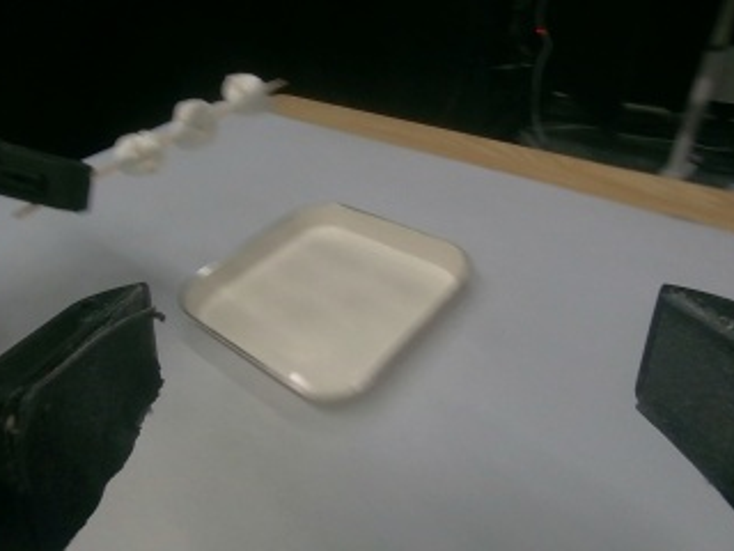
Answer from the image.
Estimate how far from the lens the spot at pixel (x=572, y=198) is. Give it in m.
I'd say 0.406 m.
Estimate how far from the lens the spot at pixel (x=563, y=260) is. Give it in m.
I'd say 0.347 m.
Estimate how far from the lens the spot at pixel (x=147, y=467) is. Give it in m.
I'd say 0.244 m.
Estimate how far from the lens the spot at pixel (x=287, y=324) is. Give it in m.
I'd say 0.314 m.
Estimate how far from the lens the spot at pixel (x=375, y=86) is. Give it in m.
I'd say 1.526 m.
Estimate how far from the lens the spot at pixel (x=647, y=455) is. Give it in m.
I'd say 0.233 m.
